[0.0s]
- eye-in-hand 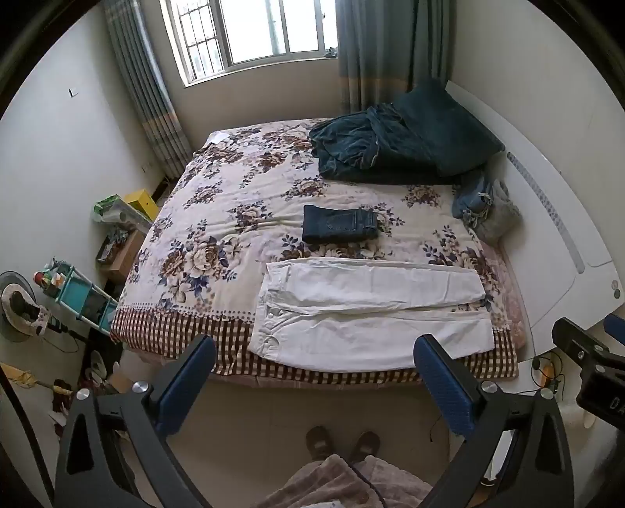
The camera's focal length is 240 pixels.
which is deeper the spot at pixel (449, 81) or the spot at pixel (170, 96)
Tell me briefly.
The spot at pixel (170, 96) is further away.

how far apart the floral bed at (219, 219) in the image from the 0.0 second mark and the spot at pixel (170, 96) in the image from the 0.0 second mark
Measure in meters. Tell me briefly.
I'd say 1.69 m.

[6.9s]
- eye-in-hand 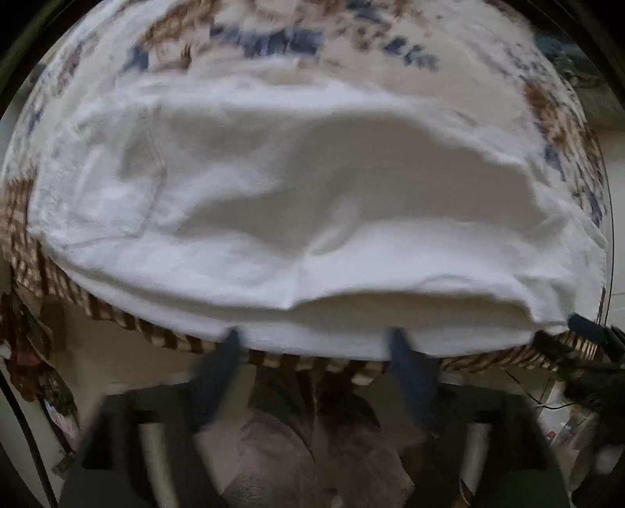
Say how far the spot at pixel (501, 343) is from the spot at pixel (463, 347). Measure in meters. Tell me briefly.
That's roughly 0.04 m.

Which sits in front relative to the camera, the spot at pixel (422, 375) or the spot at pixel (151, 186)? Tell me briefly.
Looks like the spot at pixel (422, 375).

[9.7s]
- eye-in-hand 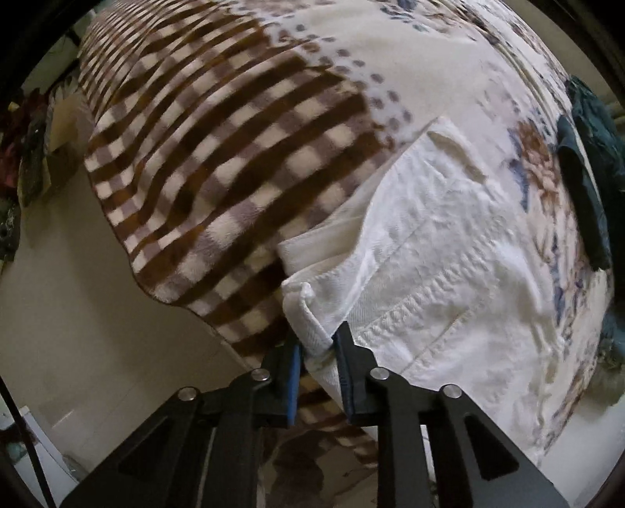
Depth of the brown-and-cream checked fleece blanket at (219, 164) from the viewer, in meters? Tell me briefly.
Its depth is about 0.11 m.

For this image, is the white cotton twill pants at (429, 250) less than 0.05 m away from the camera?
No

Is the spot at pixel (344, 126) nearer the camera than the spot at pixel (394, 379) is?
No

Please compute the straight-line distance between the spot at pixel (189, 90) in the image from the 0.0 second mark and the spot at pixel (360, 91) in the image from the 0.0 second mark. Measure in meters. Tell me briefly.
roughly 1.50 m

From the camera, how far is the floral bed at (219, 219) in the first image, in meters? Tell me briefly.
1.07 m.

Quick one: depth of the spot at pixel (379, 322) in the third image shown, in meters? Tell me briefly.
Estimated at 0.12 m.

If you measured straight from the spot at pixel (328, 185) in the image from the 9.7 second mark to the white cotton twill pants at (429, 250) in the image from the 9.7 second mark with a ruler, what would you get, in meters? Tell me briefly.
I'd say 0.06 m.

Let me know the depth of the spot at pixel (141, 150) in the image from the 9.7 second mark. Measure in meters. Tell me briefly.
Maybe 0.11 m.

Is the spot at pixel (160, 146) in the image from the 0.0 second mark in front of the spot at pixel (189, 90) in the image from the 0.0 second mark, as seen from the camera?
No

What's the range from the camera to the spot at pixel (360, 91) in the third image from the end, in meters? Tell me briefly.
About 1.46 m from the camera.

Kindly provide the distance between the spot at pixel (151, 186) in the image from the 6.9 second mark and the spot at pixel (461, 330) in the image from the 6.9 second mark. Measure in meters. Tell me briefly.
Best guess: 0.26 m.

